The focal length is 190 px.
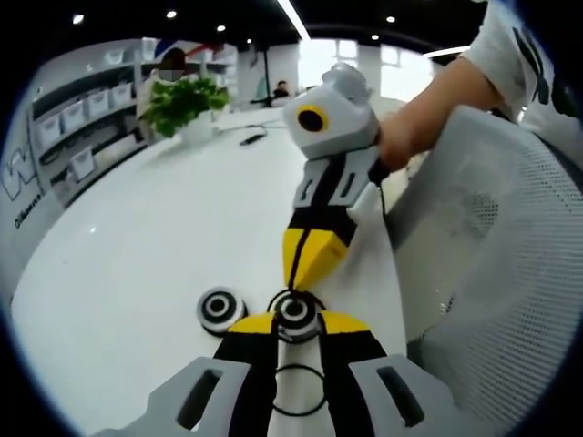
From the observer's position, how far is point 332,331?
3.17 inches

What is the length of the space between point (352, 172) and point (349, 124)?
42 mm

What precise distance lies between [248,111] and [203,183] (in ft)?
4.448

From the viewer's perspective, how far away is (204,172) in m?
0.404

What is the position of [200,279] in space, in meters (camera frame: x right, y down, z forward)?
(-0.099, 0.059, 0.181)

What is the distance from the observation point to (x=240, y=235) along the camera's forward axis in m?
0.233

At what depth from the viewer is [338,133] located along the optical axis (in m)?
0.151

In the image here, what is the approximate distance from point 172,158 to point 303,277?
65.8cm

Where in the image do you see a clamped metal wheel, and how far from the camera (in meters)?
(296, 310), 0.137 meters

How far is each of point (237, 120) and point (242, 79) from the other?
140.68 inches

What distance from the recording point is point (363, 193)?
0.140m

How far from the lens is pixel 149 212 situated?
29.0cm

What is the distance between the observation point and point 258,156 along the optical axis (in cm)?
45.7

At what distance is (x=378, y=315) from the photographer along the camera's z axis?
14.4 cm

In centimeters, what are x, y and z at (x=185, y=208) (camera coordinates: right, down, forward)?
(-18.7, -2.6, 29.2)

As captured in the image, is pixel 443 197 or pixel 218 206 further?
pixel 218 206

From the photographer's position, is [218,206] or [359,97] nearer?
[359,97]

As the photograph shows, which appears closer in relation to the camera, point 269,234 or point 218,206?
point 269,234
